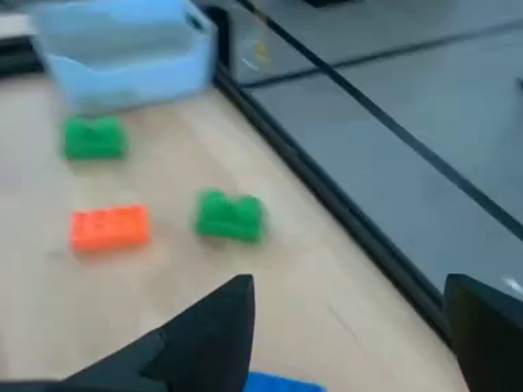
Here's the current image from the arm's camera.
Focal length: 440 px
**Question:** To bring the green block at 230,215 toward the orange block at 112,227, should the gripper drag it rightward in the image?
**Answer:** no

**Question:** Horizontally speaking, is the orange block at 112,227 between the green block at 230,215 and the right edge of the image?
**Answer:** no

